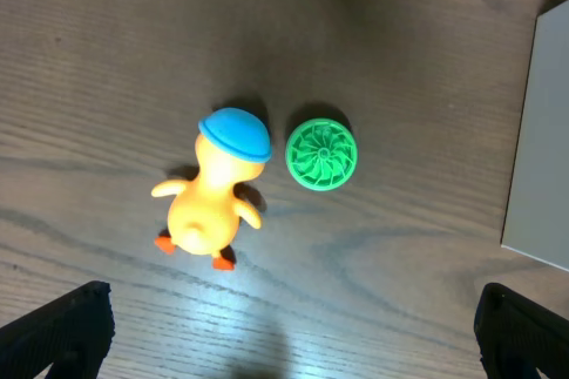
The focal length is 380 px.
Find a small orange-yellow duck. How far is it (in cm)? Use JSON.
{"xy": [232, 143], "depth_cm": 24.8}
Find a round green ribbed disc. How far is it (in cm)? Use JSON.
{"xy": [322, 146], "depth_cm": 27.1}
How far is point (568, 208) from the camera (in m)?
0.24
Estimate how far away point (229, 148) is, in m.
0.25
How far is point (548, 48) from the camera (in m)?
0.28
